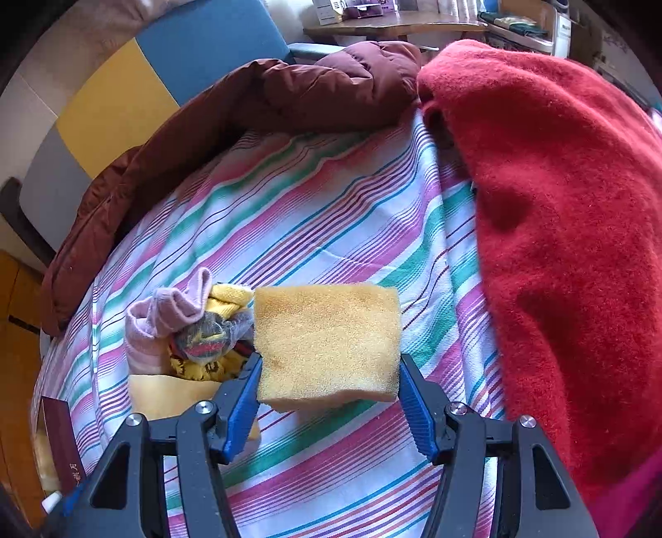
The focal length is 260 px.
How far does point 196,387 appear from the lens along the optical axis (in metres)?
0.112

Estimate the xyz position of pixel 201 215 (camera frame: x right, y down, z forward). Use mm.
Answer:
(-129, -75, 225)

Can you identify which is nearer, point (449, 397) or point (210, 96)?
point (449, 397)

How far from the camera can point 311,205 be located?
196 millimetres

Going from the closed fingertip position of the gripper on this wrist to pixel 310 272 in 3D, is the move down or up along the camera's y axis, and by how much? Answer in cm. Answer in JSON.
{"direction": "up", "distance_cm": 4.9}

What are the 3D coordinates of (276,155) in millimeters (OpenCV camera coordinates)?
(-56, -141, 235)

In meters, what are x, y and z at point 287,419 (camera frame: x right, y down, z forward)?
(-0.026, 0.078, 0.138)

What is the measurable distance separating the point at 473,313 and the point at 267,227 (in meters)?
0.164

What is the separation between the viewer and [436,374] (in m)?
0.122

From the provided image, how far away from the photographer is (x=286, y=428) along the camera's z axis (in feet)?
0.447

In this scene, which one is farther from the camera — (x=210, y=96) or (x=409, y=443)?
(x=210, y=96)

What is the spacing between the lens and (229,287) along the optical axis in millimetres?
142

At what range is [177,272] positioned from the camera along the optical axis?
21.0 centimetres

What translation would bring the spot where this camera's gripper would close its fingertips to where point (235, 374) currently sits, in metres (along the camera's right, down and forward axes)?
(-0.057, 0.013, 0.008)

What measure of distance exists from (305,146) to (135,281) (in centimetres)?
23.7

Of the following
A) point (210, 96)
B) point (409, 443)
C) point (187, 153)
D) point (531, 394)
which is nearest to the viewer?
point (531, 394)

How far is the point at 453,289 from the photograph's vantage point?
0.136 meters

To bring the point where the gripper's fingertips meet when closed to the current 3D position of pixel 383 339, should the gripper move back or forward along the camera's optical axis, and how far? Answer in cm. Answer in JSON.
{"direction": "back", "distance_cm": 2.0}

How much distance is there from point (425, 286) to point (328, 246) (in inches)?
2.88

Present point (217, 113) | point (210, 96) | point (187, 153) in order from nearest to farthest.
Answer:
1. point (210, 96)
2. point (217, 113)
3. point (187, 153)

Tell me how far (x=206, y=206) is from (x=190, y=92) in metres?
0.619

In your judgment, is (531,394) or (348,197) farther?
(348,197)

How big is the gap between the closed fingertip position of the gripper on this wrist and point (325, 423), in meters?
0.040

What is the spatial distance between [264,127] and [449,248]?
24.1 cm

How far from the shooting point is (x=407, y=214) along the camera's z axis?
169 millimetres

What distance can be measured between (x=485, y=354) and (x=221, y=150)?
1.154 feet

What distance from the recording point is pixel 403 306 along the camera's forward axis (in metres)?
0.148
